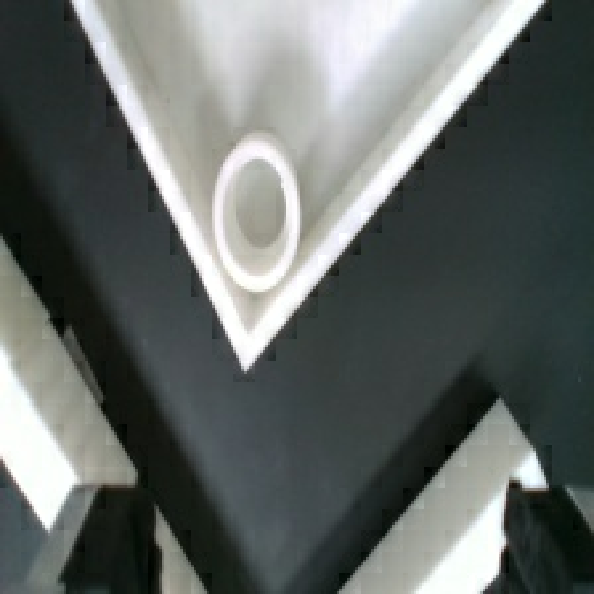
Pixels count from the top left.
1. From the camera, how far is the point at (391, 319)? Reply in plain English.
In this image, the depth of the point at (391, 319) is roughly 20.7 centimetres.
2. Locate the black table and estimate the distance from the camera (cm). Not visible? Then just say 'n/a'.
(293, 438), 21.4 centimetres
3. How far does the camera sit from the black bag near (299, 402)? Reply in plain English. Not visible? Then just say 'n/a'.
n/a
